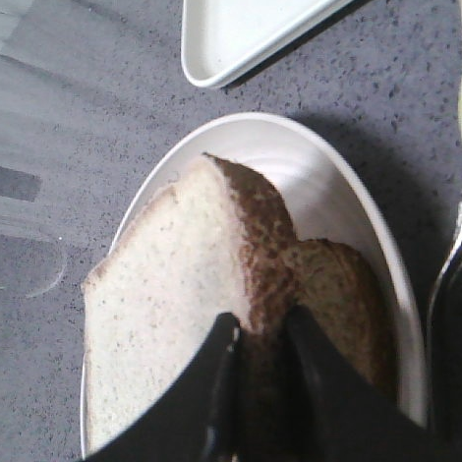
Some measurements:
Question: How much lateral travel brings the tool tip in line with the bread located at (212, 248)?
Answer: left: 1.5cm

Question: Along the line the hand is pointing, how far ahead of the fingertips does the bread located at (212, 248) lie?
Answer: 1.8cm

